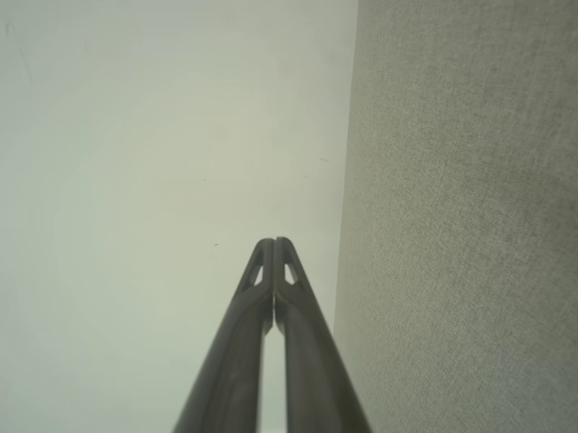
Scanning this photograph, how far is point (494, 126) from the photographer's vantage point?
0.158 meters

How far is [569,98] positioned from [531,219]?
0.173ft

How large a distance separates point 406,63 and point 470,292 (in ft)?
0.625

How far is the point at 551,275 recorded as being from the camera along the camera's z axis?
12.7cm

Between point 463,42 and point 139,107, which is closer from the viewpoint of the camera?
point 463,42

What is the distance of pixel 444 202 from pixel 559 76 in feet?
0.303

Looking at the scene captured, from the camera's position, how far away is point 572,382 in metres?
0.117

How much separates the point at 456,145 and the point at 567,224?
84 mm

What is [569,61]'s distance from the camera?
0.119m

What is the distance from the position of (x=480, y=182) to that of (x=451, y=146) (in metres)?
0.036

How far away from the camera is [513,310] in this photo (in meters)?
0.146

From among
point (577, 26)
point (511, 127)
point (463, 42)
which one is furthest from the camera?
point (463, 42)

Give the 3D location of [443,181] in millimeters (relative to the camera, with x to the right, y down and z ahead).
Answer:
(104, -24, 200)

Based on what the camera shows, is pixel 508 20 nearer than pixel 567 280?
No

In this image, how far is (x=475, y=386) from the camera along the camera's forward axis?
171mm

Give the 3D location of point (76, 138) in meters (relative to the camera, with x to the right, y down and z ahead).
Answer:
(-0.312, -0.115, 0.431)

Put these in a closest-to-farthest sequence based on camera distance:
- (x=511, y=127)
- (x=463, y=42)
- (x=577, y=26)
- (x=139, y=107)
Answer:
(x=577, y=26) < (x=511, y=127) < (x=463, y=42) < (x=139, y=107)

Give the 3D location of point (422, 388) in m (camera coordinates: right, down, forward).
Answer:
(0.109, 0.140, 0.228)

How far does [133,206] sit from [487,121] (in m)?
0.474

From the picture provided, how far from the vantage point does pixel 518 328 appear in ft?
0.470

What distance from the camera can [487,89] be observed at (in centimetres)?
16.2

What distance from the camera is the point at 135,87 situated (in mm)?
435

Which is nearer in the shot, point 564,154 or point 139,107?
point 564,154
